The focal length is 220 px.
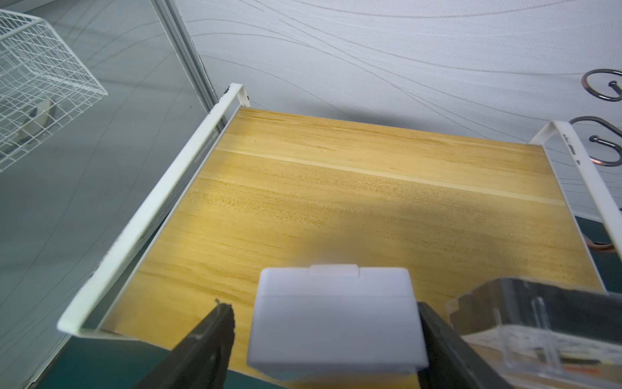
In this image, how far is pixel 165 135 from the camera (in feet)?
1.855

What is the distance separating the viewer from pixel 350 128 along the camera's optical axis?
210mm

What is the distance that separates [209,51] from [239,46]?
3.70 inches

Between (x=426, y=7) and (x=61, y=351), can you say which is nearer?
(x=426, y=7)

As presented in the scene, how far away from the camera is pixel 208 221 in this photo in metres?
0.164

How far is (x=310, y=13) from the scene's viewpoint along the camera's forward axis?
40.1 centimetres

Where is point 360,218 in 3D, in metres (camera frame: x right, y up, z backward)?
(0.036, -0.016, -0.162)

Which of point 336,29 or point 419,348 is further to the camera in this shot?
point 336,29

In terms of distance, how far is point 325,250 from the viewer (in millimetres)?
150

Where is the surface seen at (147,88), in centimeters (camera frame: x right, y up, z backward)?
(-36.2, 21.8, -49.8)

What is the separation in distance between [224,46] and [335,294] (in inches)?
23.25

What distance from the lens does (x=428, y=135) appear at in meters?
0.202

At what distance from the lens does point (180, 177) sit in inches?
6.21

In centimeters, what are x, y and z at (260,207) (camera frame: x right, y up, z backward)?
(-3.7, -0.9, -16.9)

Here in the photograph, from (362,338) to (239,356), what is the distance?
0.265 ft

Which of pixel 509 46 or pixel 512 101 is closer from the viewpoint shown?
pixel 509 46

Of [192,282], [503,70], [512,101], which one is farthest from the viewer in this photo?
[512,101]

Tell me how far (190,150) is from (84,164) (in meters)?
0.417

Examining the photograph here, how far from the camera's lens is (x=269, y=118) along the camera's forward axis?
221 mm

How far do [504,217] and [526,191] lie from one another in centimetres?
3.3

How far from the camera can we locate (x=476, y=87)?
39.9 centimetres

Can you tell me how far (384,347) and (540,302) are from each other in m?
0.059

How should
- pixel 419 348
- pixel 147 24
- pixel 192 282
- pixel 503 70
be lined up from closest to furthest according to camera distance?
pixel 419 348 < pixel 192 282 < pixel 503 70 < pixel 147 24
